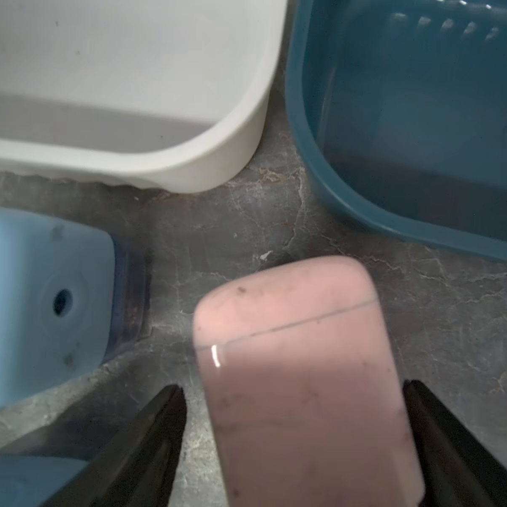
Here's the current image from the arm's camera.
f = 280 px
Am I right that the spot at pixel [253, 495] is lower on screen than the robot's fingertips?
Yes.

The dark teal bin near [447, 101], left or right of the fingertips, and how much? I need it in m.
Around 0.09 m right.

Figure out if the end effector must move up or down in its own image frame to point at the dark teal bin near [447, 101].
Up, as the camera sees it.

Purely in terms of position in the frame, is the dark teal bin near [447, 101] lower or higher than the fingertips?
In the frame, the dark teal bin near [447, 101] appears higher than the fingertips.

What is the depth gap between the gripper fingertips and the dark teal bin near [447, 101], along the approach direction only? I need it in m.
Close to 0.12 m.

